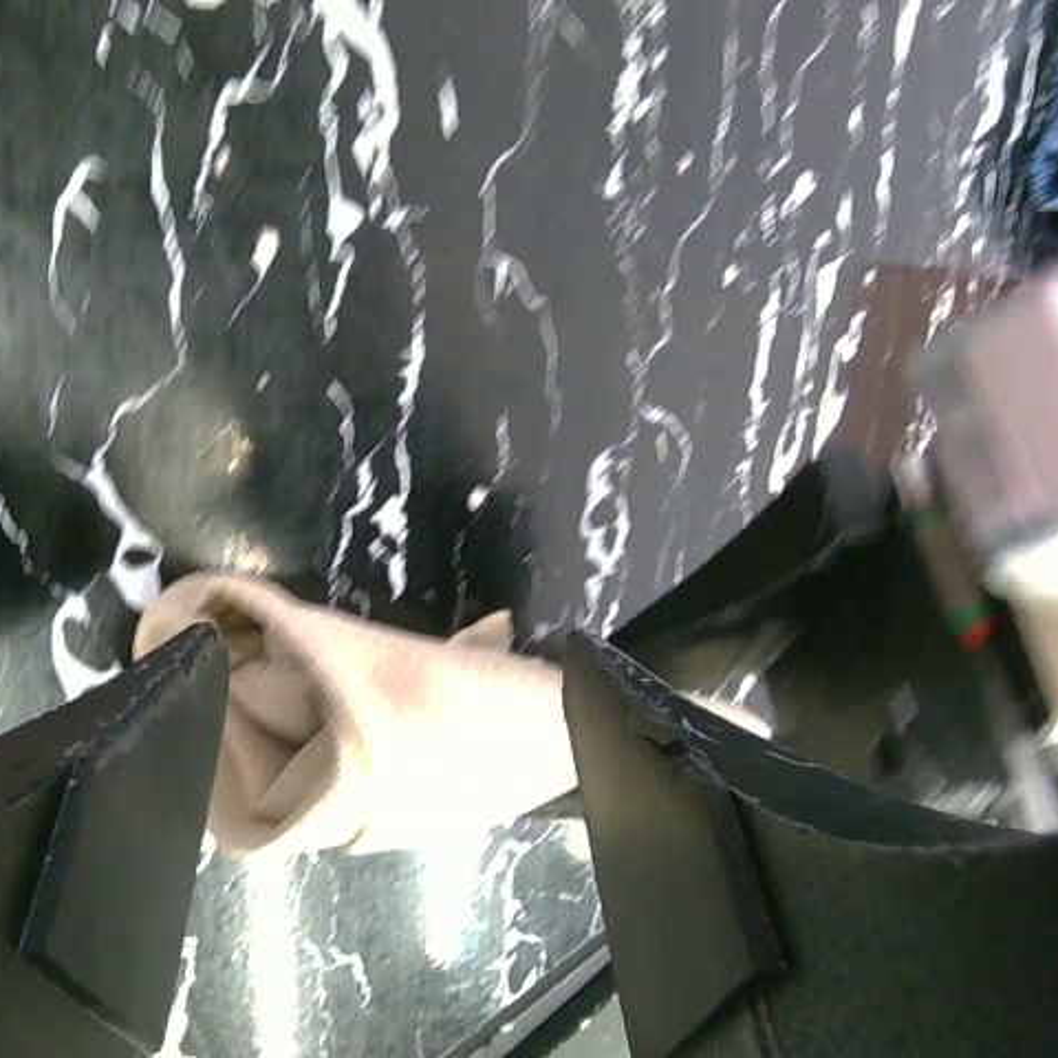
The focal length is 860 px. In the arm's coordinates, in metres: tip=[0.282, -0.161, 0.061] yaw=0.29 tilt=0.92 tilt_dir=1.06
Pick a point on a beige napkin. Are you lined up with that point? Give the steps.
Beige napkin: pixel (375, 737)
Where the gripper would land if lowered vertically: (305, 606)
Error right in the image ≈ 0.002 m
Error up in the image ≈ -0.021 m
Image right, in the arm's axes = (cos(yaw), sin(yaw)) = (cos(0.29), sin(0.29)) = (0.958, 0.286)
Image up, in the arm's axes = (-sin(yaw), cos(yaw)) = (-0.286, 0.958)
Move = error right × image right + error up × image up = 0.002 × (0.958, 0.286) + (-0.021) × (-0.286, 0.958) = (0.008, -0.020) m
Goal = tip + move = (0.282, -0.161) + (0.008, -0.020) = (0.290, -0.181) m
Distance to move = √(0.008² + (-0.020)²) = 0.022 m
Lined up (within 0.02 m)? 0.022 ≥ 0.02, so no
